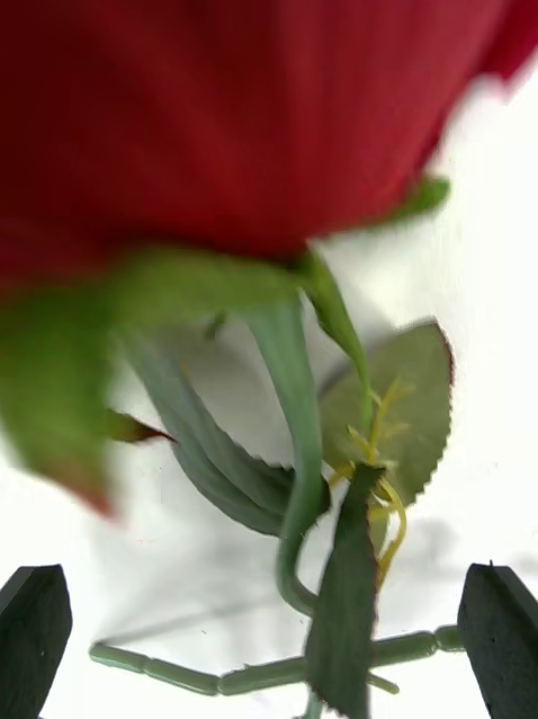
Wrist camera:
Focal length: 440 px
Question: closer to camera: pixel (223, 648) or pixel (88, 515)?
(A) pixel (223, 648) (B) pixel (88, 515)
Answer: B

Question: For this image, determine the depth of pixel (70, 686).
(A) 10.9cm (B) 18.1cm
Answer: B

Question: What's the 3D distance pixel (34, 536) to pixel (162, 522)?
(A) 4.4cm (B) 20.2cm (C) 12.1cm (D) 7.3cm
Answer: A

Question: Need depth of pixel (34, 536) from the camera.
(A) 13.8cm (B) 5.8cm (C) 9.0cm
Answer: A

